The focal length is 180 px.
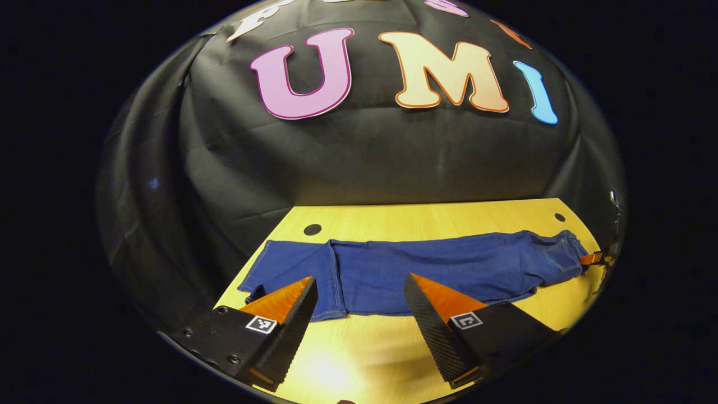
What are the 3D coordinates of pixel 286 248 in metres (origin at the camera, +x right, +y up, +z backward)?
(-0.192, -0.130, -0.441)

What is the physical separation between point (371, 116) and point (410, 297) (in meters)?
0.44

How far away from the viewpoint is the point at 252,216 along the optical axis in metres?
0.66

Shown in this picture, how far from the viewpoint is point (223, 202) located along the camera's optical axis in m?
0.62

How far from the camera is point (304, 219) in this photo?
0.56 meters

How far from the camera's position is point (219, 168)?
54.1 centimetres

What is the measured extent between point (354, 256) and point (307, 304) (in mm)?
277

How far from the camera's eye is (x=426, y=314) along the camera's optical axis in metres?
0.10

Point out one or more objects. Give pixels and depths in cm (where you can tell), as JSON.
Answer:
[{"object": "cuffs", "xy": [259, 262], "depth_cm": 40.0}, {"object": "waist", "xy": [571, 249]}, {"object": "yellow table", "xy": [369, 348]}, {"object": "blue jeans", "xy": [426, 272], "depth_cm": 31.5}]

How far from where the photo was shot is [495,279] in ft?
0.79

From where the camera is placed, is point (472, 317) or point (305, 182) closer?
point (472, 317)

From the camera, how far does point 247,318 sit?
0.07 m

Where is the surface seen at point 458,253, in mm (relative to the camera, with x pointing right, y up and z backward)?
(216, -119, -333)

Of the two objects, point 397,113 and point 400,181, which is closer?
point 397,113

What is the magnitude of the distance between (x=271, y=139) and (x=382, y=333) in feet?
2.03

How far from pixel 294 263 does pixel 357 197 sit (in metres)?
0.30

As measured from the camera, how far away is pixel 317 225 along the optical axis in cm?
52.0

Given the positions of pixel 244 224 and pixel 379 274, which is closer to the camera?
pixel 379 274
